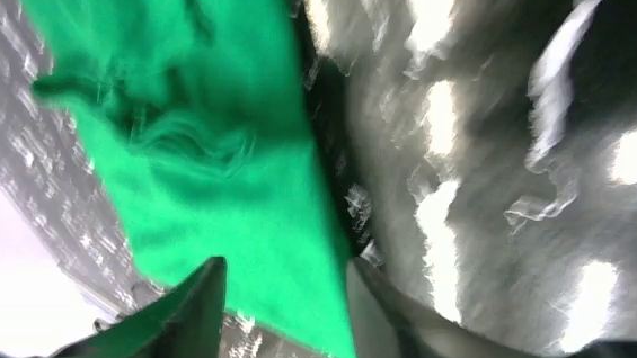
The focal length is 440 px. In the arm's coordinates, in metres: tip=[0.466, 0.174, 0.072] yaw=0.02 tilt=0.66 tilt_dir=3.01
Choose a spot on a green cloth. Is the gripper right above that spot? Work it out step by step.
Green cloth: pixel (167, 30)
Where the gripper would land: (375, 171)
Error right in the image ≈ -0.099 m
Error up in the image ≈ 0.040 m
Image right, in the arm's axes = (cos(yaw), sin(yaw)) = (cos(0.02), sin(0.02)) = (1.000, 0.020)
Image up, in the arm's axes = (-sin(yaw), cos(yaw)) = (-0.020, 1.000)
Move = error right × image right + error up × image up = -0.099 × (1.000, 0.020) + 0.040 × (-0.020, 1.000) = (-0.100, 0.038) m
Target = tip + move = (0.466, 0.174) + (-0.100, 0.038) = (0.366, 0.212) m
Distance to move = √((-0.100)² + 0.038²) = 0.107 m
Lined up (within 0.02 m)? 0.107 ≥ 0.02, so no
